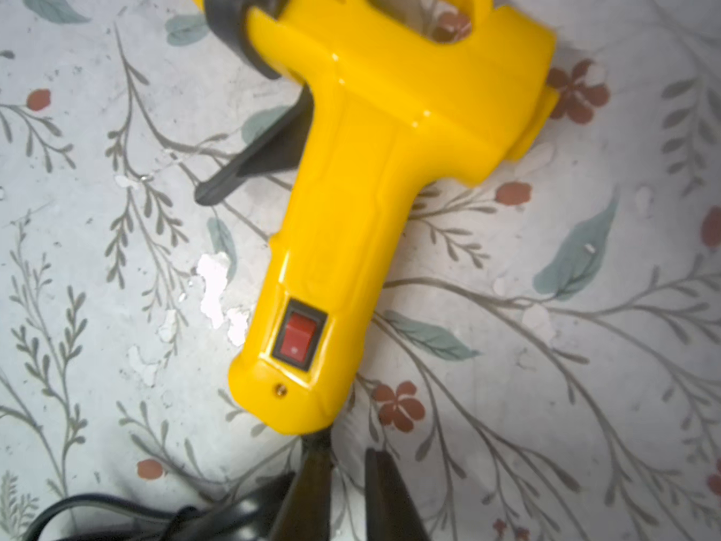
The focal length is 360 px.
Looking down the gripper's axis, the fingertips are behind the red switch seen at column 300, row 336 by 1.1 cm.
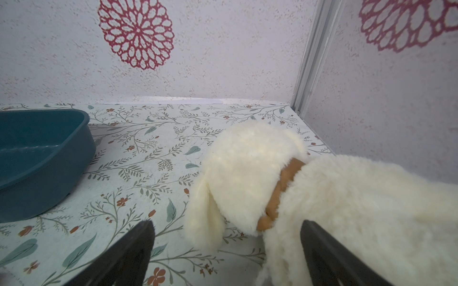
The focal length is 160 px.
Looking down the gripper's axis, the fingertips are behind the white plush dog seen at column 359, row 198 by 1.9 cm.
